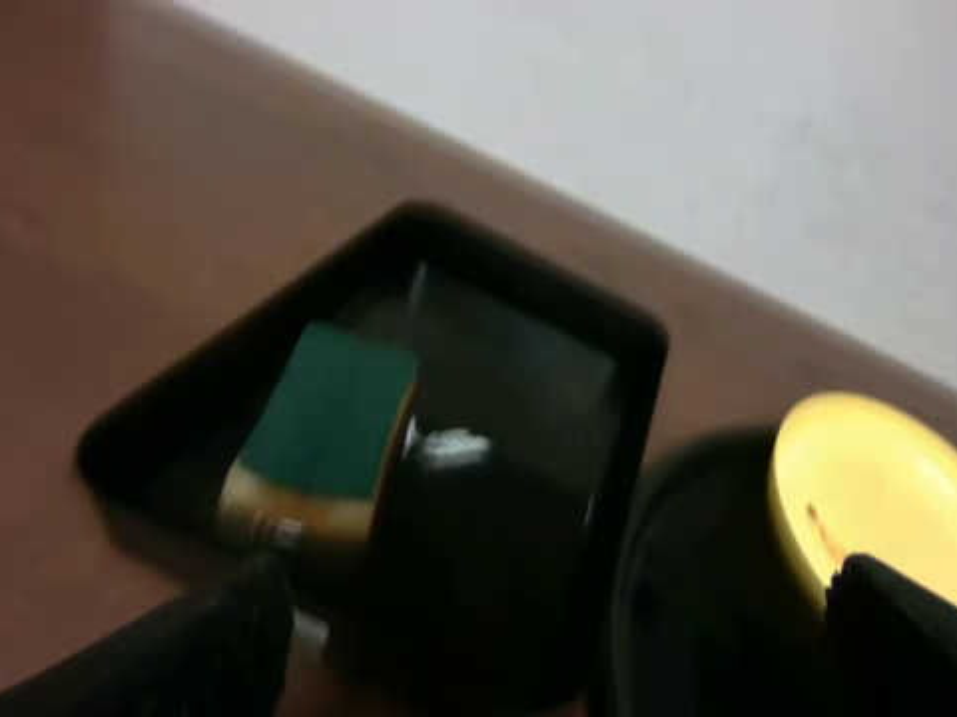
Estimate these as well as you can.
On the horizontal axis of the image, the gripper is positioned relative to the yellow plate at (878, 490) on the left.
If the robot picked up the yellow plate at (878, 490), it would carry it to the sponge by moving it to the left in the frame.
the depth move for the yellow plate at (878, 490) to reach the sponge, relative to the camera, is closer
